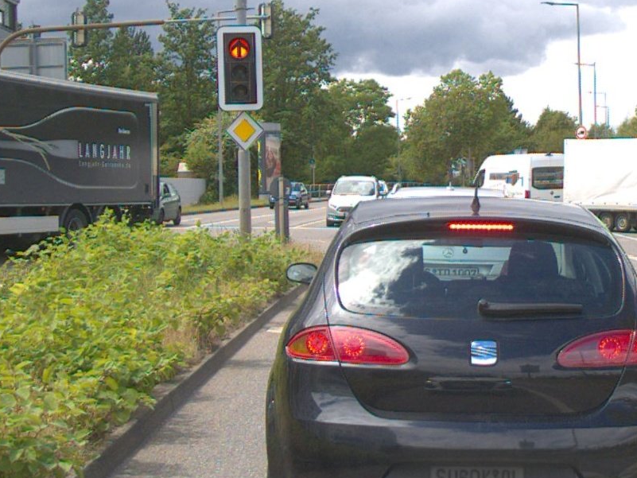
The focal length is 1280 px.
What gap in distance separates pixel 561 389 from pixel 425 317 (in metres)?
0.59

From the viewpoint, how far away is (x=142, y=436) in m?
7.60

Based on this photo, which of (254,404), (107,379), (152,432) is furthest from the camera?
(254,404)

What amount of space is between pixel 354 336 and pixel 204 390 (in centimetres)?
479

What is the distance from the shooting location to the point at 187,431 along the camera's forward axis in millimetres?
8091

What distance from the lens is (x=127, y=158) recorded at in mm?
28717

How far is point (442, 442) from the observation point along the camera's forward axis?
473 cm

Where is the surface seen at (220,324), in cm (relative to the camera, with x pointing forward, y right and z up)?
(1105, -82, -68)

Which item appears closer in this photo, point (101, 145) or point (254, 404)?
point (254, 404)

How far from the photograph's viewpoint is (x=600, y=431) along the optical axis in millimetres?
4719

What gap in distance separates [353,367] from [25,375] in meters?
2.56

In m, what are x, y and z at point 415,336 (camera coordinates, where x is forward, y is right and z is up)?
(4.93, 0.37, -0.36)

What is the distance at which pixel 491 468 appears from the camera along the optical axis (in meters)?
4.71

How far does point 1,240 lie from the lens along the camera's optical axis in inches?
1087

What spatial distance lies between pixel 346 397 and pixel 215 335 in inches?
261

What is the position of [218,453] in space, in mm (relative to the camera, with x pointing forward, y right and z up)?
(7481, -567, -1168)

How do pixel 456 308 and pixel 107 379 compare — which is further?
pixel 107 379

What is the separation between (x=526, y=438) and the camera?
4.66 metres

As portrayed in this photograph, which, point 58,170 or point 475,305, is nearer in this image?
point 475,305

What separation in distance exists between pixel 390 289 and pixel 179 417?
3.51m

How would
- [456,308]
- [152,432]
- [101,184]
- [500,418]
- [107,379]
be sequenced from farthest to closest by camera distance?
1. [101,184]
2. [152,432]
3. [107,379]
4. [456,308]
5. [500,418]

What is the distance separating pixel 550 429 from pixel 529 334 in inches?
14.0

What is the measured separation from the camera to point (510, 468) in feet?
15.0
